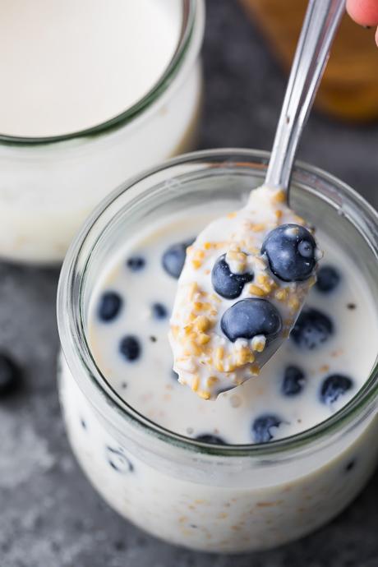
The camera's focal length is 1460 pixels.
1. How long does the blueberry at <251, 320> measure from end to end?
1.4 centimetres
